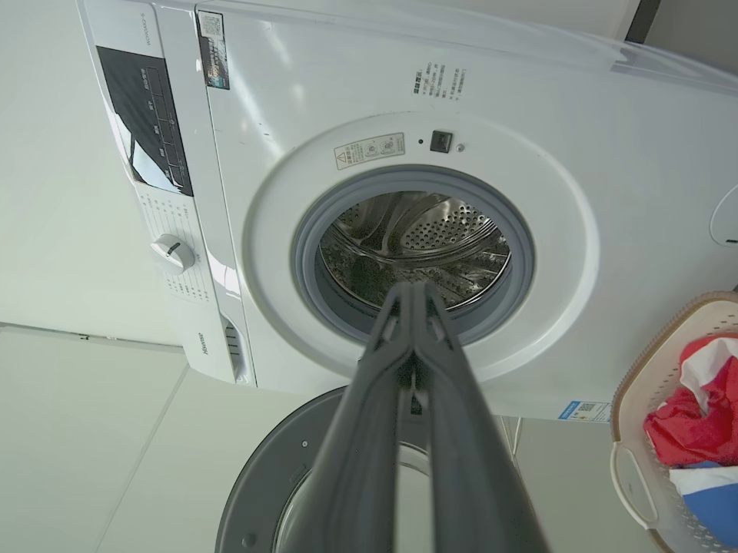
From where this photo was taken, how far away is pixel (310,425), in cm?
~61.9 cm.

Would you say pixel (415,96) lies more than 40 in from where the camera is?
No.

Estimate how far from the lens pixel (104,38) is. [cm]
~37.4 cm.

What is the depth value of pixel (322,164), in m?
~0.441 m.

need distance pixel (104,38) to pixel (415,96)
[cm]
~30.0 cm.

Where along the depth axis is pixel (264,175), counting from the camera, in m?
~0.441 m.

